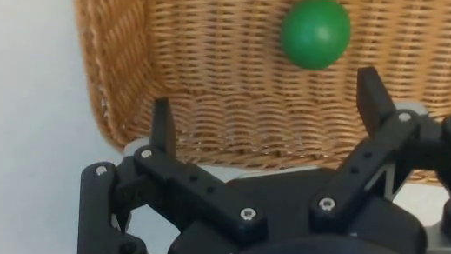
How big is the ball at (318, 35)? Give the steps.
Physical size ≈ 4.3 cm
Edge pixels: (291, 8), (340, 57)
Size in the image = √((340 - 291)² + (57 - 8)²) = 69 px
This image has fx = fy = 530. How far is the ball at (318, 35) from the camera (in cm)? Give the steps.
Depth = focal length · physical size / size in the image = 530 · 4.3 / 69 = 33.0 cm
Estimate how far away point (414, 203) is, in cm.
45.6
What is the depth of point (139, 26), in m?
0.365
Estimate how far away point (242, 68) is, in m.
0.385
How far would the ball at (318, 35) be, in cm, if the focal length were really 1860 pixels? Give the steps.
Depth = focal length · physical size / size in the image = 1860 · 4.3 / 69 = 115.9 cm
